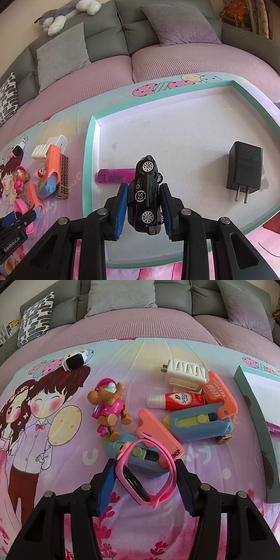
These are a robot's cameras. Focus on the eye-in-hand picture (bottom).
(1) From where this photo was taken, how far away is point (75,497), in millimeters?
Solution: ~64 mm
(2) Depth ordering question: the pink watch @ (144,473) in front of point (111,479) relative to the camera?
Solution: no
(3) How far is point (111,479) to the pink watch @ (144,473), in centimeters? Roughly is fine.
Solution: ~4 cm
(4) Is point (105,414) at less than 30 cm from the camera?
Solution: yes
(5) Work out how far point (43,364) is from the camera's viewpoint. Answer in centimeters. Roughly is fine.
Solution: ~27 cm
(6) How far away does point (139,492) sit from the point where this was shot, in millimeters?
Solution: ~101 mm
